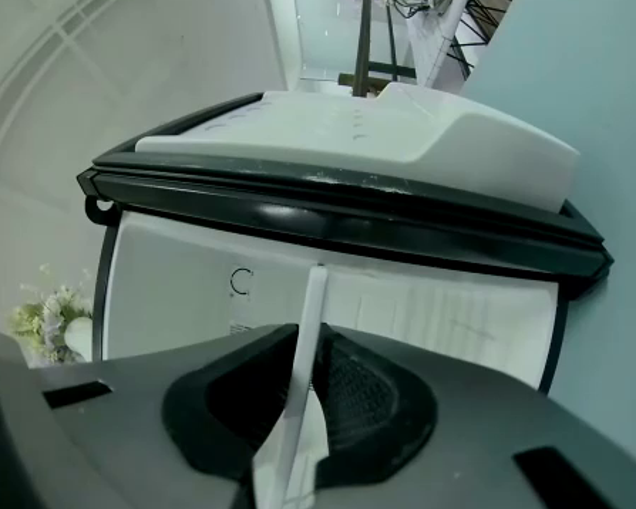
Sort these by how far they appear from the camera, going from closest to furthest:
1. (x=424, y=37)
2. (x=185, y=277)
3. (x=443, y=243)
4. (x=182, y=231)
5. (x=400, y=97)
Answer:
(x=443, y=243) → (x=182, y=231) → (x=185, y=277) → (x=400, y=97) → (x=424, y=37)

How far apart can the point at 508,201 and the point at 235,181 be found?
0.551 feet

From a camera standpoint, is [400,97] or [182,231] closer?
[182,231]

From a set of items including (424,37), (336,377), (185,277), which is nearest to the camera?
(336,377)

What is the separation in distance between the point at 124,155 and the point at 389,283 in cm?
22.8

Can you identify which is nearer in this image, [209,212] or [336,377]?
[336,377]

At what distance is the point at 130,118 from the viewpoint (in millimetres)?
1623

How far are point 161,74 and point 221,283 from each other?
318.8 cm

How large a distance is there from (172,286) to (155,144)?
0.578 feet

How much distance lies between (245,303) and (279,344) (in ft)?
0.949

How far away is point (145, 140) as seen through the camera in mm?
133

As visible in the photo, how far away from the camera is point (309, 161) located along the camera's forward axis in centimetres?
12.3

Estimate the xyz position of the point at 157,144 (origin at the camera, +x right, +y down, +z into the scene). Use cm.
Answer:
(-12.6, -8.2, 12.9)

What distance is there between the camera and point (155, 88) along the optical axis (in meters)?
1.755

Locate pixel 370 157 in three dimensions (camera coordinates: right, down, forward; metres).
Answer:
(0.032, -0.058, 0.119)

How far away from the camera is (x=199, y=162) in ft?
0.376

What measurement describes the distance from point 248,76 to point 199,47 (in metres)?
0.812

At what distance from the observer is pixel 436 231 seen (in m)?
0.109

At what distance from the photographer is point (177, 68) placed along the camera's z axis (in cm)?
188.8

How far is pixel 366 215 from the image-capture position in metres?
0.109

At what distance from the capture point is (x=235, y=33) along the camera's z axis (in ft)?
5.668

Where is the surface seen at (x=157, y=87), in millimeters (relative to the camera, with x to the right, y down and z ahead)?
(-1997, -1995, 1763)
